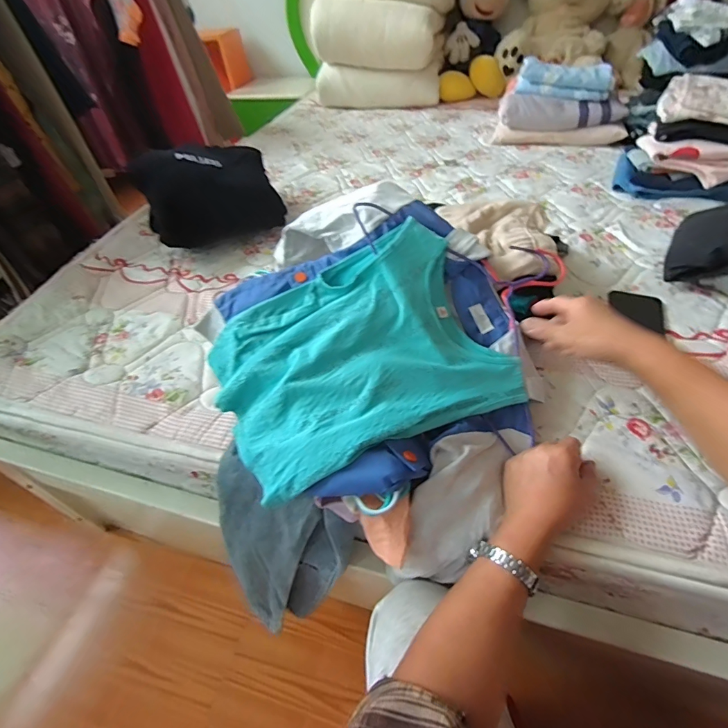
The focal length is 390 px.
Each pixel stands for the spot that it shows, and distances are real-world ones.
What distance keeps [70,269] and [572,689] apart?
1197 mm

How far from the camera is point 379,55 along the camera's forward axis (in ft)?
4.641

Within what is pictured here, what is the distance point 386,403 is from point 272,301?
0.671 feet

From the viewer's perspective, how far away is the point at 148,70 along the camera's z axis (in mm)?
1182

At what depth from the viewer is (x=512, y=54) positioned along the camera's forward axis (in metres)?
1.464

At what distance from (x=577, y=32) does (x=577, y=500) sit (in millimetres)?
1947

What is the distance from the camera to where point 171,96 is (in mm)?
1251

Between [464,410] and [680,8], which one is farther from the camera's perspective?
[680,8]

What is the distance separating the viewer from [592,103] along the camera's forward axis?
1.150 metres

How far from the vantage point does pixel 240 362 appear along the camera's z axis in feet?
1.614

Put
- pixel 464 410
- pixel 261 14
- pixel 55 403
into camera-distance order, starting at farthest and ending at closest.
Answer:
pixel 261 14, pixel 55 403, pixel 464 410

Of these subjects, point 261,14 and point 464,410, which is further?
point 261,14

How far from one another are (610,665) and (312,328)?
72.0 centimetres

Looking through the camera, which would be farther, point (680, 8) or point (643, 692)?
point (680, 8)

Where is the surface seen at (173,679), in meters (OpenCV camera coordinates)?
(-0.297, 0.492, 0.614)

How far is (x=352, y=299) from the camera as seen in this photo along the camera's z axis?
1.640 feet

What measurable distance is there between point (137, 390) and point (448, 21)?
186.2cm

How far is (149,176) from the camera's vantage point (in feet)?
2.509

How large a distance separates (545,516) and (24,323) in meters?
0.862

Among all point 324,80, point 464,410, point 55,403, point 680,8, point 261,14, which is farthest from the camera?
point 261,14

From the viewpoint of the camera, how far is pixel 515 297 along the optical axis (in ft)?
1.871

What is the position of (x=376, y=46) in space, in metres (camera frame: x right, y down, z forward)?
(0.043, -1.133, 1.401)

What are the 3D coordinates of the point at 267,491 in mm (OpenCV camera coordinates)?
(-102, 135, 416)
